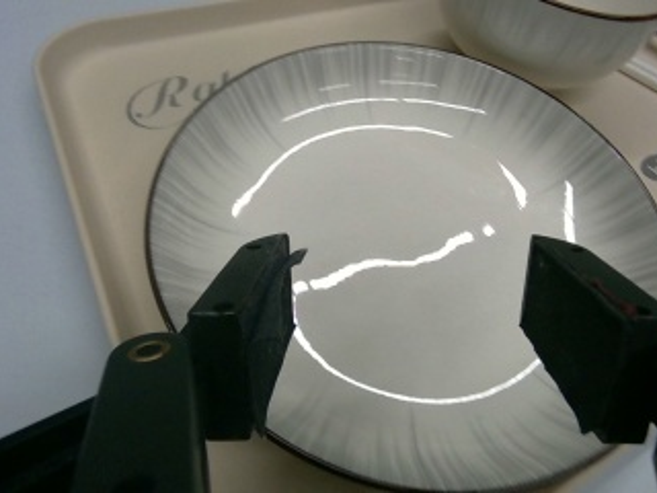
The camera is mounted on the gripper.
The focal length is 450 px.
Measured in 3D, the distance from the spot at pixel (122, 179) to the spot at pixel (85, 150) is 22 mm.
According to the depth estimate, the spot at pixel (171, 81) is 221 mm from the camera.
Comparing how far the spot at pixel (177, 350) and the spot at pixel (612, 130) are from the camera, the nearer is the spot at pixel (177, 350).
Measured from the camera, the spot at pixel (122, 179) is 187 mm away.
